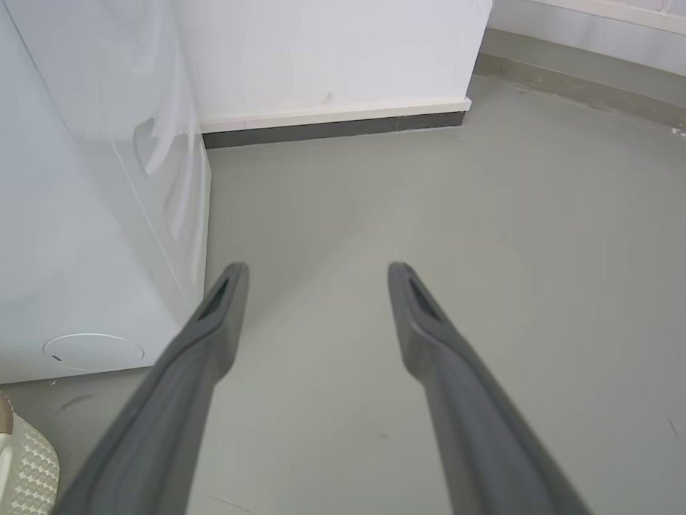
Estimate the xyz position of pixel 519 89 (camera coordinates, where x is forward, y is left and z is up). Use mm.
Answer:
(1160, -558, 536)

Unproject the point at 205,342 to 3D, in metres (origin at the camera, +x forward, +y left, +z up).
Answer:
(0.081, 0.032, -0.020)

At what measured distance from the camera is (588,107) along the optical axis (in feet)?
3.612

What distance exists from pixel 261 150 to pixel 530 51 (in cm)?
101.6

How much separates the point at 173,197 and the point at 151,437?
0.472 meters

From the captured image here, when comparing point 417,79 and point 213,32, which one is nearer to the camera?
point 213,32

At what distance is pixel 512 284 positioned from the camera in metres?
0.650

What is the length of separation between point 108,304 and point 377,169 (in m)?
0.652

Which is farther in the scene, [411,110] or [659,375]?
[411,110]

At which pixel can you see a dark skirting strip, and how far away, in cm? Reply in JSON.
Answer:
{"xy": [329, 128], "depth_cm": 91.0}

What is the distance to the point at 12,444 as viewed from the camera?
0.305 m

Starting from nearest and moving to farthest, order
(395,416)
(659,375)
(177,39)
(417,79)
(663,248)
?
1. (395,416)
2. (659,375)
3. (177,39)
4. (663,248)
5. (417,79)

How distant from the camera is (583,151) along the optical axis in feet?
3.093

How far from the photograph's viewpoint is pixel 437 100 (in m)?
0.919

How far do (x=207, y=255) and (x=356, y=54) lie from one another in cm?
55.1

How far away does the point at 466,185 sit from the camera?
2.713 ft

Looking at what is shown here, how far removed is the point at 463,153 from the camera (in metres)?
0.913

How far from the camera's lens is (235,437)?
1.495 feet
